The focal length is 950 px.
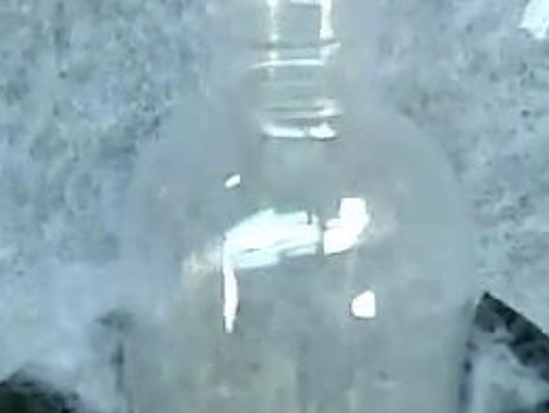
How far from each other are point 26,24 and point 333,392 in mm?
71

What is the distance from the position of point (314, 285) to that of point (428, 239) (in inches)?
0.70

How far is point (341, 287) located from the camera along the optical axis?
5.50 inches

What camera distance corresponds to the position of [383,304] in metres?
0.141

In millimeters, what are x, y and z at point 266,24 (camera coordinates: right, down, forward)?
(-1, -25, 131)

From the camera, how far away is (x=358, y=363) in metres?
0.144

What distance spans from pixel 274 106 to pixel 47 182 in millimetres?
36

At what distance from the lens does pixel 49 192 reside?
14.0cm

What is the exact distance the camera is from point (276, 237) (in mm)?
137

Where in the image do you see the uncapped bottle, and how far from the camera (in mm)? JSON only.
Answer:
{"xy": [295, 239], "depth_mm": 137}

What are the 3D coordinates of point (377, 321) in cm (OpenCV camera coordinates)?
(1.5, 1.7, 14.2)

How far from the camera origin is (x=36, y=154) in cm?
13.8

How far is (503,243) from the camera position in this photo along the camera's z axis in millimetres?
143

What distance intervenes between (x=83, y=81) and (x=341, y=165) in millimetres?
39

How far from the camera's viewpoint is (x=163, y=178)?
137 millimetres
